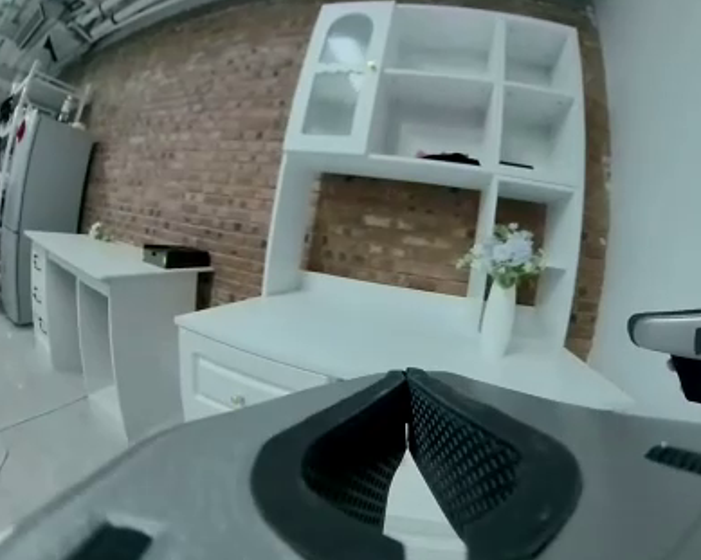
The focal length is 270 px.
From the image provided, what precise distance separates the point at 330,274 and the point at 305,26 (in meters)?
1.32

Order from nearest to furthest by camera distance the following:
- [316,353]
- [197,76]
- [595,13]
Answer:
1. [316,353]
2. [595,13]
3. [197,76]

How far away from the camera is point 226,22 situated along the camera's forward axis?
120.2 centimetres

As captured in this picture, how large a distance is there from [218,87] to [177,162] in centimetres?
48.4

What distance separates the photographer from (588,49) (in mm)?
695

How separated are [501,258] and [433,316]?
1.448 feet

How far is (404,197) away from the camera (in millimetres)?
1034

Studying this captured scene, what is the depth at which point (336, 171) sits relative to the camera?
102.8 cm

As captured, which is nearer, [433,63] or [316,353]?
[316,353]

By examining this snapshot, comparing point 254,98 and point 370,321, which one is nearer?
point 370,321

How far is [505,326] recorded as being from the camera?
1.933 feet

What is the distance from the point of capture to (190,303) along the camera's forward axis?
4.092 ft

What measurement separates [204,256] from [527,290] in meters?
1.46

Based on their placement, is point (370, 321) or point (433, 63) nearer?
point (370, 321)

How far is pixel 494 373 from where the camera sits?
0.51m

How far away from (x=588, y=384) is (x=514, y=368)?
0.17 meters

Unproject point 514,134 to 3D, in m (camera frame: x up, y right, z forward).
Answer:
(0.553, 0.625, 0.826)

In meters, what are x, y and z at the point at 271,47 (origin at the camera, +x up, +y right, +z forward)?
(1.215, -0.476, 1.134)

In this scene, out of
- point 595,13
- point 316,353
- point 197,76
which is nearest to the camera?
point 316,353

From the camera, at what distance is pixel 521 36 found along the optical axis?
628 millimetres

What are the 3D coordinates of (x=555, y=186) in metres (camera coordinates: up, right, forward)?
(0.262, 0.601, 0.627)

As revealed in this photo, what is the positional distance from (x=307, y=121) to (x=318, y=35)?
1.196 ft

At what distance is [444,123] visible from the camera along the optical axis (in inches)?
35.38
